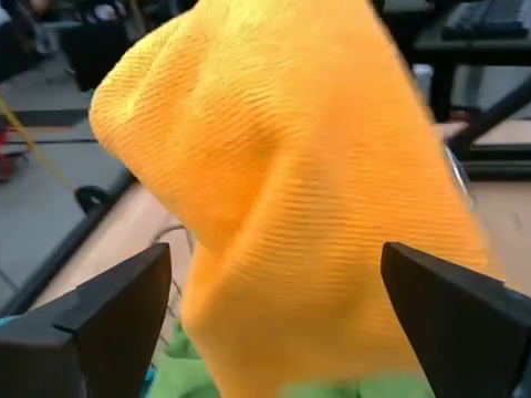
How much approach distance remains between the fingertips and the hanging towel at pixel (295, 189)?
1.6 centimeters forward.

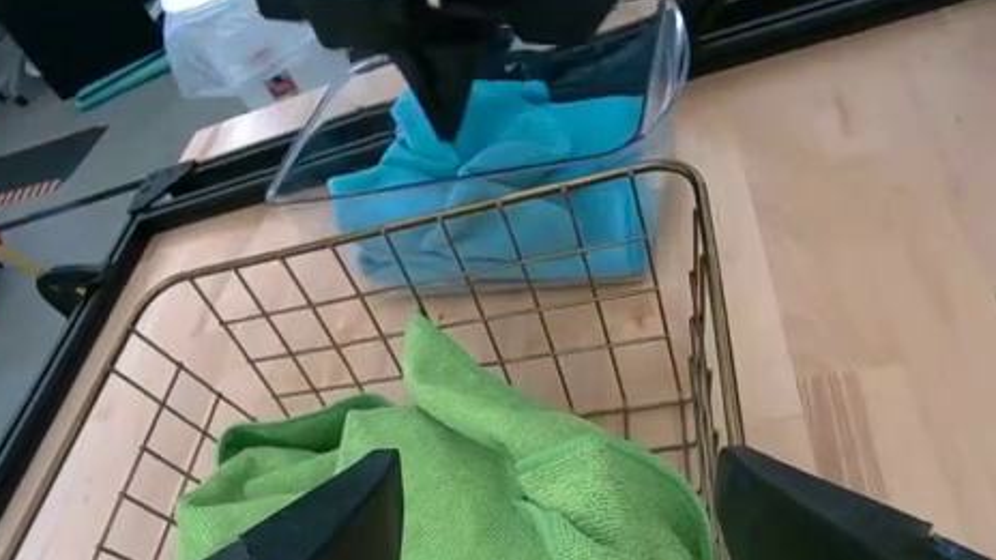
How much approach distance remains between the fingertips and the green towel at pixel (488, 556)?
14.8 centimeters forward.

